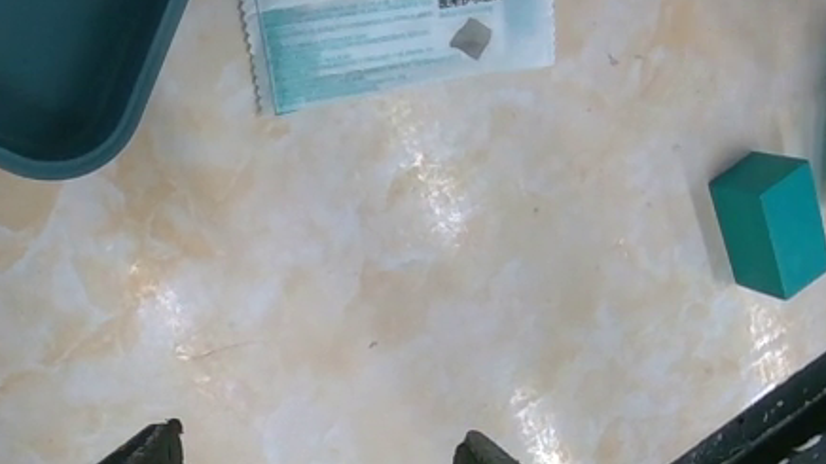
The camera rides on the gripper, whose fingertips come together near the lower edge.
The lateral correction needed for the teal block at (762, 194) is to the right.
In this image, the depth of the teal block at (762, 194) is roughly 0.297 meters.
